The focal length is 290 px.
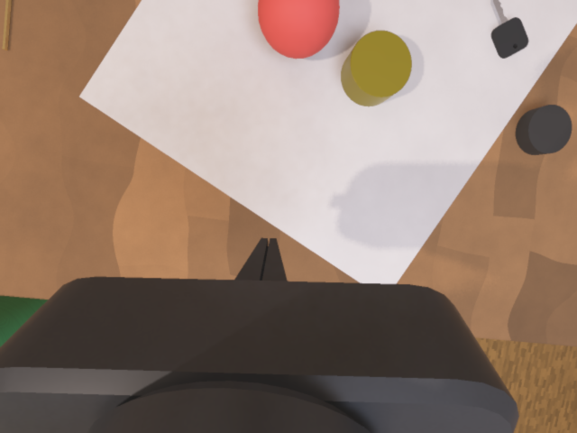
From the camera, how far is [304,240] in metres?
0.25

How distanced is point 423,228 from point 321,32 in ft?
0.58

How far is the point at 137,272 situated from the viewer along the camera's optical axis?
0.24 m

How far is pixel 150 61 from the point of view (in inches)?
8.76

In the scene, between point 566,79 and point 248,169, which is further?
point 566,79

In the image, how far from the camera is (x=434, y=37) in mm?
242

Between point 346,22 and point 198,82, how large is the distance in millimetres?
128

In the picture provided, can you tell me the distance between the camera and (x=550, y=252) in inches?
10.81

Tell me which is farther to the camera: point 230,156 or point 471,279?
point 471,279

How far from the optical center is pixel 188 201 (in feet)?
0.78

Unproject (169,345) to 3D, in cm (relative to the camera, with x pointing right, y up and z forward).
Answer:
(-2.4, -2.6, 5.9)

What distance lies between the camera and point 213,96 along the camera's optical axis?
9.03 inches

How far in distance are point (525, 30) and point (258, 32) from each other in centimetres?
22.5

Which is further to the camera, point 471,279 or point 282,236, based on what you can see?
point 471,279

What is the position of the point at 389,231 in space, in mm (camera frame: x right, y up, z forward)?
(89, -13, 255)

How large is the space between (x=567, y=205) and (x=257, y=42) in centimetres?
31.5

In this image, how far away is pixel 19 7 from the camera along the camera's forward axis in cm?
21.2
